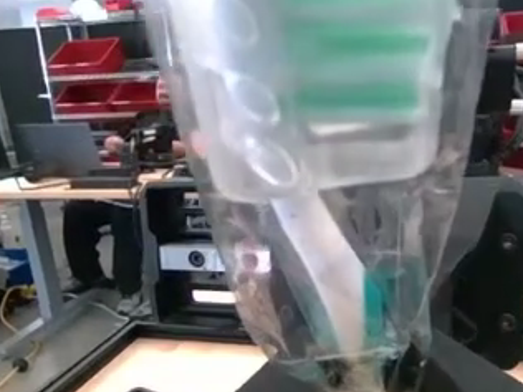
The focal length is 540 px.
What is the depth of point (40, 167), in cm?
235.7
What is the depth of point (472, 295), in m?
0.151
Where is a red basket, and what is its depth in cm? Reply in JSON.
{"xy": [91, 57], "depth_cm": 439.1}
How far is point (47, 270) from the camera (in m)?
2.702
